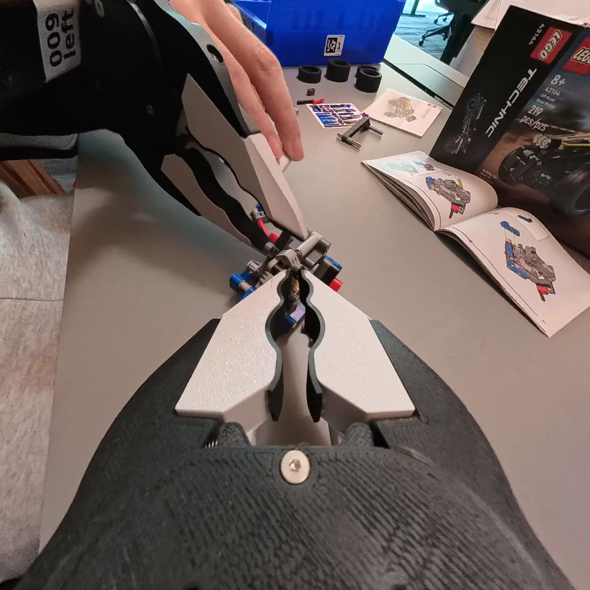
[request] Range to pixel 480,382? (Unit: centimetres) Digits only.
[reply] 17.9
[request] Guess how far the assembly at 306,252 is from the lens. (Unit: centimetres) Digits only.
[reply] 16.7
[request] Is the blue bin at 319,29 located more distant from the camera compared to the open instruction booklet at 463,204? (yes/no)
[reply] yes
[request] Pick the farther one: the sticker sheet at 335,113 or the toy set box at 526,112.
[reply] sticker sheet
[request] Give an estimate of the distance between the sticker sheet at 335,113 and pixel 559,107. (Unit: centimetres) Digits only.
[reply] 27.0
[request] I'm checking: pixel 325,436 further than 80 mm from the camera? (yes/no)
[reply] yes
